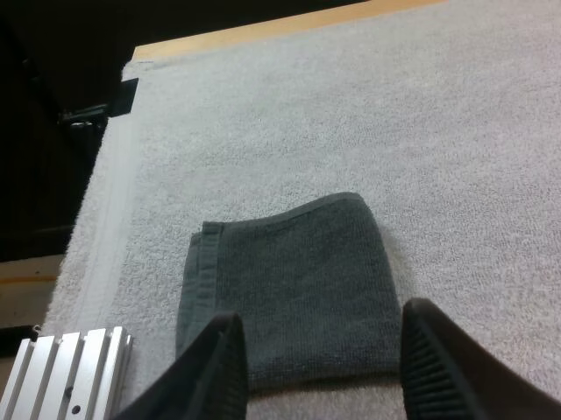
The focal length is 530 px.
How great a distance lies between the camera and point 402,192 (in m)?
0.403

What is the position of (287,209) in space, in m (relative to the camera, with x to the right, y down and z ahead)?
(-0.003, -0.007, 0.409)

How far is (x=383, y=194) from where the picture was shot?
0.404 m

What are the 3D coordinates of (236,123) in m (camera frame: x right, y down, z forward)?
(-0.050, -0.087, 0.488)

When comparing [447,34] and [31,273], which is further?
[31,273]

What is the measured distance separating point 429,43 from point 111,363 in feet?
1.326

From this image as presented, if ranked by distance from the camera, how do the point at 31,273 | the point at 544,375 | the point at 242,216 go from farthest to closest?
the point at 31,273, the point at 242,216, the point at 544,375

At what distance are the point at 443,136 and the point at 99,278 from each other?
0.289 meters

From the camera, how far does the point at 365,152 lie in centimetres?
43.7

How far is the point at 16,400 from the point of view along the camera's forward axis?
0.339 m

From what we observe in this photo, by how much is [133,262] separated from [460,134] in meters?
0.275

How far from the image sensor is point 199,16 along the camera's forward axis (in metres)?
0.654

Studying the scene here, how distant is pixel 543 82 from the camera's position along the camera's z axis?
458 millimetres

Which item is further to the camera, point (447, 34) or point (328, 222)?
point (447, 34)

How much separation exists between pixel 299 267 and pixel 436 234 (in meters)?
0.101

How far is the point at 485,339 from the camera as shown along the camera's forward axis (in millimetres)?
319

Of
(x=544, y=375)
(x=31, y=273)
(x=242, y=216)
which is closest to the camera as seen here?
(x=544, y=375)

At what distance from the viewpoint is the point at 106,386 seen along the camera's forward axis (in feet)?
1.098

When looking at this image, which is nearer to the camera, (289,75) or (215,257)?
(215,257)

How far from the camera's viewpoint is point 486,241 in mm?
363

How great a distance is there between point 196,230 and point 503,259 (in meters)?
0.220

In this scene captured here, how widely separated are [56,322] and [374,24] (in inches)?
16.33

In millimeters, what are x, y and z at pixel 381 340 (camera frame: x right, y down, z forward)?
(53, 71, 311)
